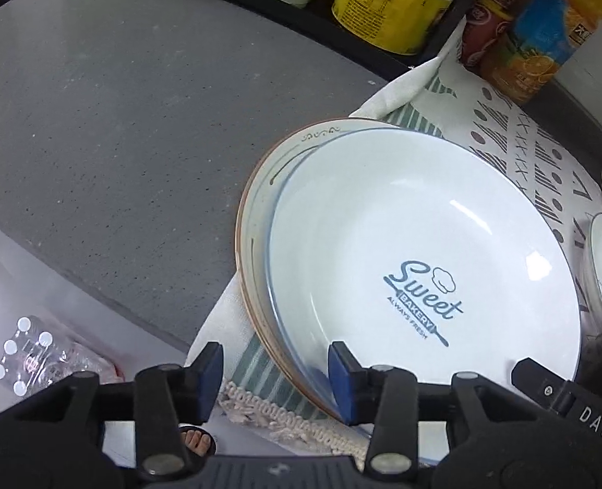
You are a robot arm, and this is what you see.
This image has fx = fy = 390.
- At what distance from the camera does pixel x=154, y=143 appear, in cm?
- Roughly 23.6 cm from the viewpoint.
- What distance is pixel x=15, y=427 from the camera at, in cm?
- About 5.4 cm.
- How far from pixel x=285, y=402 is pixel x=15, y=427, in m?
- Looks like 0.149 m.
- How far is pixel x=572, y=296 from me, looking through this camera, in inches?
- 8.0 in from the camera.
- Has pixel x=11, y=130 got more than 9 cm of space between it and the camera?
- Yes
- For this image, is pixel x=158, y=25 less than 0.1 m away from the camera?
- No
